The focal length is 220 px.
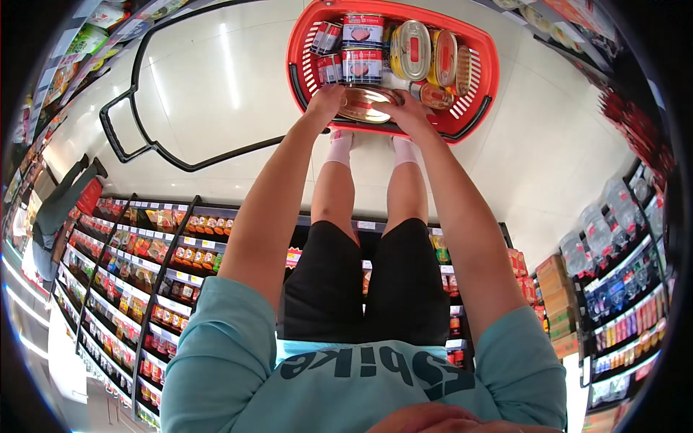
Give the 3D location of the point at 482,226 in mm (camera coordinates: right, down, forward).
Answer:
(199, 6, 273)

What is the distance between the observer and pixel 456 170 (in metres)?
0.33

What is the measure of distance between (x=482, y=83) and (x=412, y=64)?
194 millimetres

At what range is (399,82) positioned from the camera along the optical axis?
1.468ft

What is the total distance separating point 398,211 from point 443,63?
40.4 cm

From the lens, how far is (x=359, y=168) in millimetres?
1032

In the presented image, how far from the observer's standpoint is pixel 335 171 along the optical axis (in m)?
0.67

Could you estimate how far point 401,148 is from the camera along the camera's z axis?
0.74 m

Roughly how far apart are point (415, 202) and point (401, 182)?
0.09 meters

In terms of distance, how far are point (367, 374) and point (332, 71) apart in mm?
579

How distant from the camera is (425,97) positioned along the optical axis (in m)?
0.46

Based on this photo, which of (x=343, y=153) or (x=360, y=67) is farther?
(x=343, y=153)

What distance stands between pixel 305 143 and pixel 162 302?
4.093 feet

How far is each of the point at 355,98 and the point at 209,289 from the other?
448 mm

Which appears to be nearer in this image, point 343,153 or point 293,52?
point 293,52

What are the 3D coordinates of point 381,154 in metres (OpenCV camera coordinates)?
(0.171, -0.306, 0.953)

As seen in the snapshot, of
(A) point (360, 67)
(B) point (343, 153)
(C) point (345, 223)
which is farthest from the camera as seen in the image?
(B) point (343, 153)

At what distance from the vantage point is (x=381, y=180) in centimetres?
101.7

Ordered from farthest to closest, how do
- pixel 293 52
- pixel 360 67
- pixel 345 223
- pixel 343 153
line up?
pixel 343 153
pixel 345 223
pixel 360 67
pixel 293 52

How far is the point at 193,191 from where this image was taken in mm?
1247

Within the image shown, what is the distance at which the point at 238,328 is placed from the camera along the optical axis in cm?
18.0

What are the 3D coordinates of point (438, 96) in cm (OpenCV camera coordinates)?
(25.3, -33.5, 47.9)

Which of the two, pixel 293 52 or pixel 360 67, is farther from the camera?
pixel 360 67
